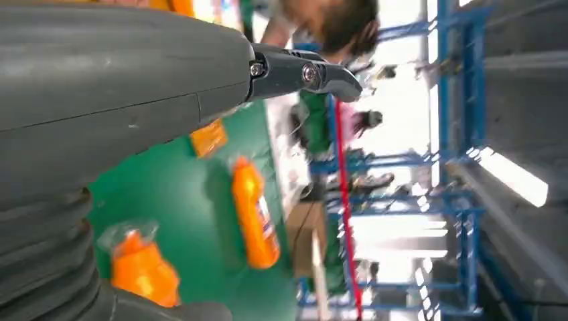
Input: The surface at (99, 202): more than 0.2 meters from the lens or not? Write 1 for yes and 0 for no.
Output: 1
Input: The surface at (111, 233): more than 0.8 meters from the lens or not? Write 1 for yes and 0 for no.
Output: 0
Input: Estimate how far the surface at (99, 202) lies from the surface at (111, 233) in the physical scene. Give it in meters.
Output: It's about 0.041 meters.
